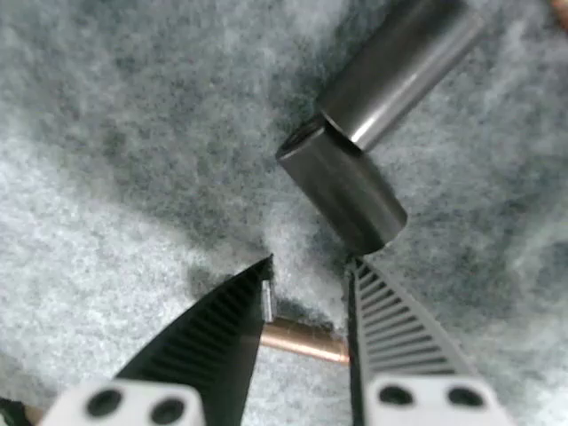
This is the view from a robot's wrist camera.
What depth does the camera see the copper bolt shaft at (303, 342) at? 132 millimetres
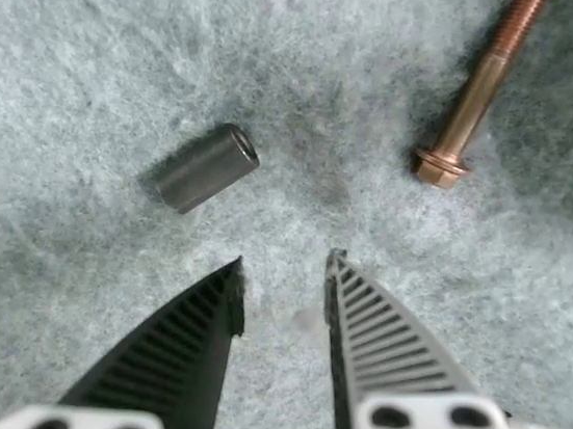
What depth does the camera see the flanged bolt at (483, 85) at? 157 millimetres
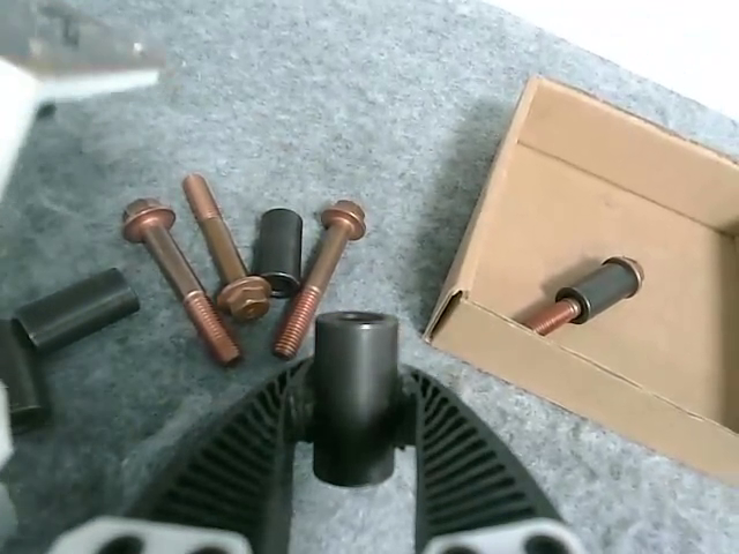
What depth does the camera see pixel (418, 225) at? 243 millimetres
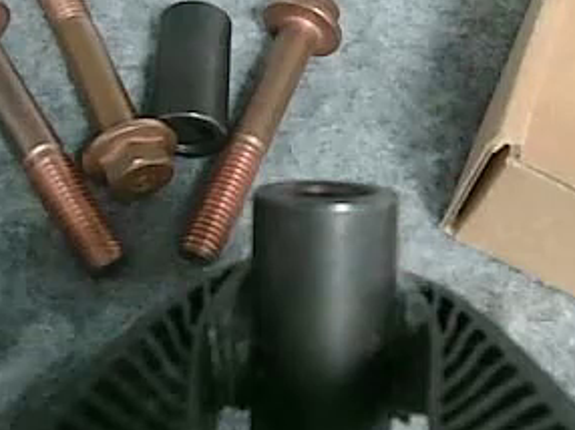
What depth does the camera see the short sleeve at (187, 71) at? 202 millimetres
